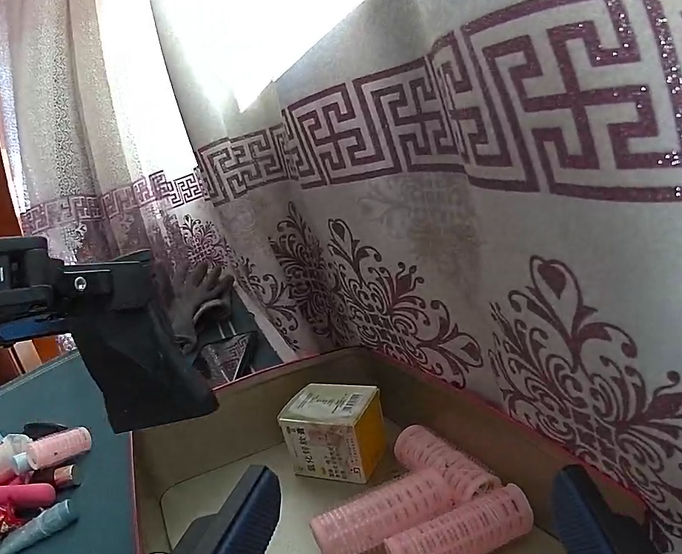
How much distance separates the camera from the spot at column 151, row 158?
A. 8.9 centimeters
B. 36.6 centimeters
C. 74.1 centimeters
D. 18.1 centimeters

C. 74.1 centimeters

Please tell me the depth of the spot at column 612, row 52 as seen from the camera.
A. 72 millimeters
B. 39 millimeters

A. 72 millimeters

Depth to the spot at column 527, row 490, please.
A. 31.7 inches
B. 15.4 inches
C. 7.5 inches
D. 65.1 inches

C. 7.5 inches

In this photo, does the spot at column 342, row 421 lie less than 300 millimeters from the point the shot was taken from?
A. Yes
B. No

A. Yes

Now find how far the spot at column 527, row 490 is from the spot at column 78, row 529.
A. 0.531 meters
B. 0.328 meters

B. 0.328 meters

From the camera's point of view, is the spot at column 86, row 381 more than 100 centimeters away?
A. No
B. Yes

A. No

